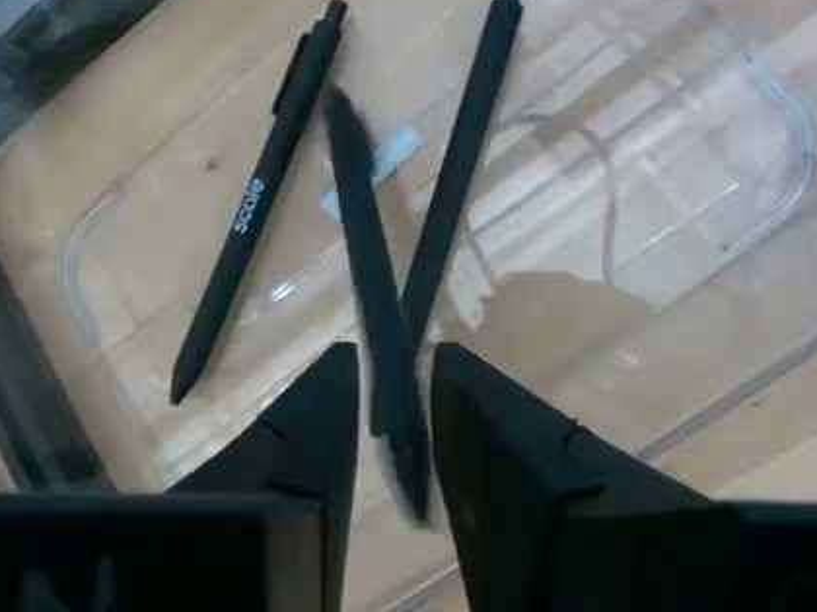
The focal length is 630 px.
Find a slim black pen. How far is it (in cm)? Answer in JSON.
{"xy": [358, 214], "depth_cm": 20.6}
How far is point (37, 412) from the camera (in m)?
0.231
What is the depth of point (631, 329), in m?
0.186
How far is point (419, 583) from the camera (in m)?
0.197
